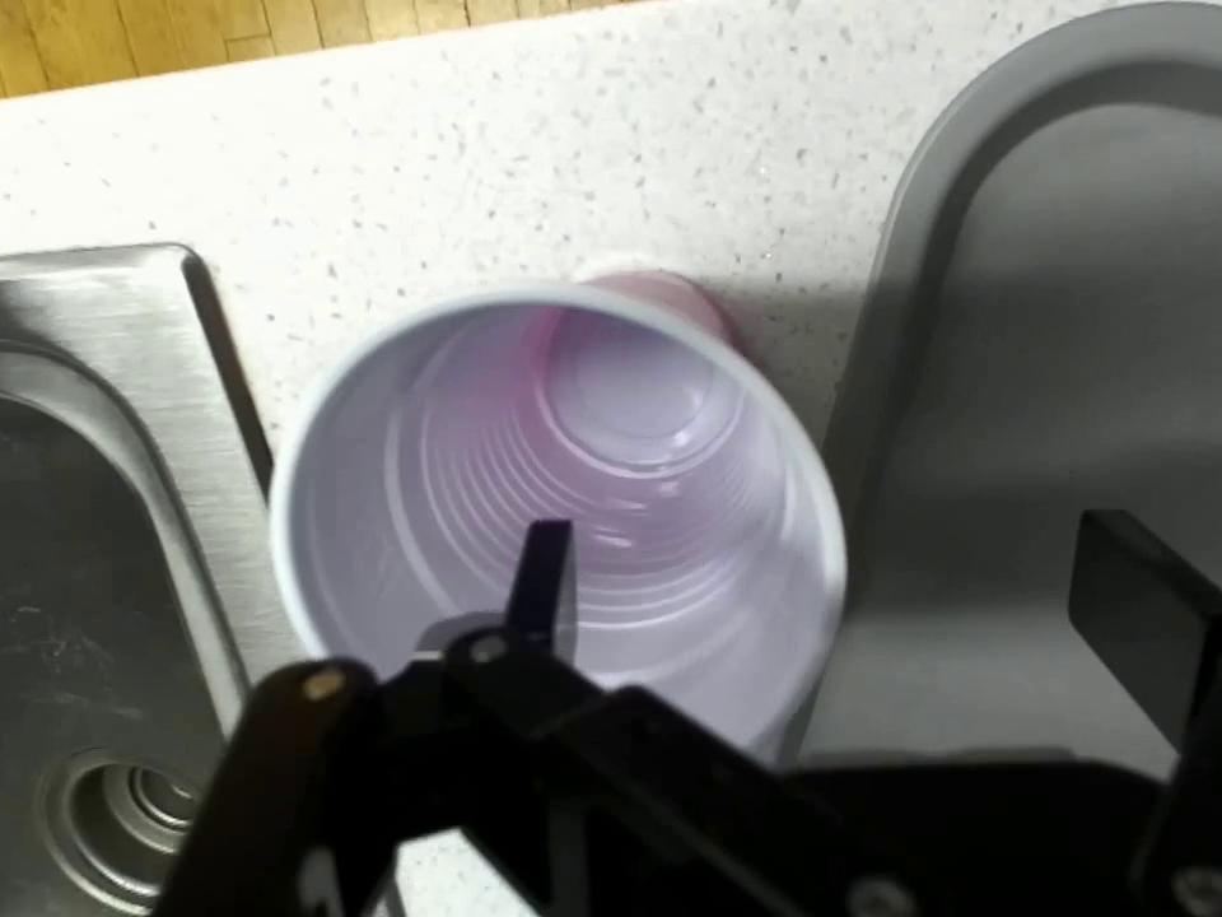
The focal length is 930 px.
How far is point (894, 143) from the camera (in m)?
0.230
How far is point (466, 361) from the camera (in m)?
0.211
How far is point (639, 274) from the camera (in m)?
0.244
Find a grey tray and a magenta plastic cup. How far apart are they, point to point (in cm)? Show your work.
Grey tray: pixel (1153, 345), depth ≈ 23.8 cm
Magenta plastic cup: pixel (554, 403), depth ≈ 26.1 cm
Gap across the image ≈ 15.6 cm
Depth gap = 26.1 − 23.8 = 2.3 cm
Straight-line distance = √(gap across the image² + depth gap²) = √(15.6² + 2.3²) = 15.8 cm
